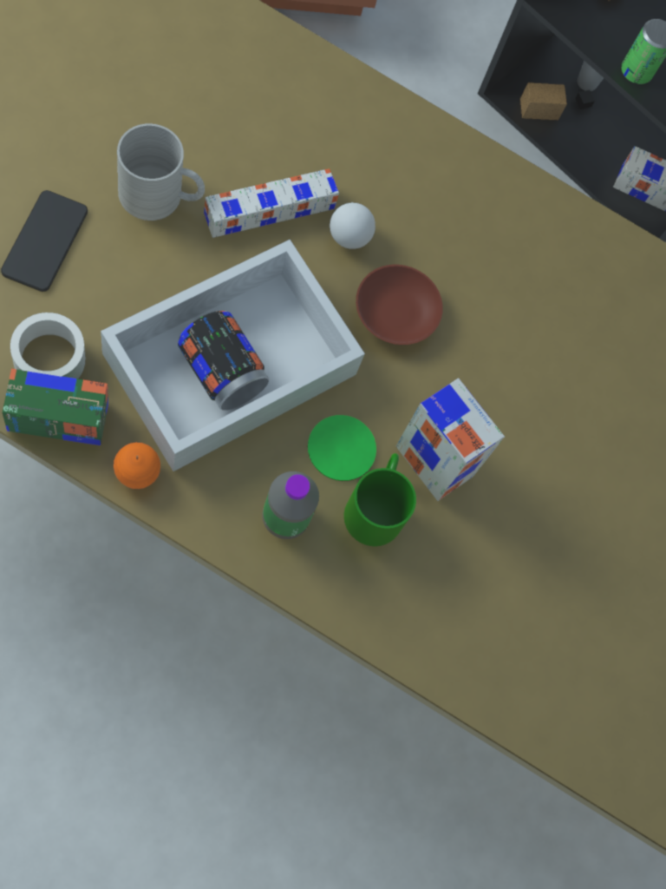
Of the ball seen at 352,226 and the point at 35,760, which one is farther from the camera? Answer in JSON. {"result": "point at 35,760"}
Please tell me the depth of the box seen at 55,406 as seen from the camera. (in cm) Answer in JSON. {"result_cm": 168}
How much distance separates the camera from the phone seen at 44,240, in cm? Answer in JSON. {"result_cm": 182}
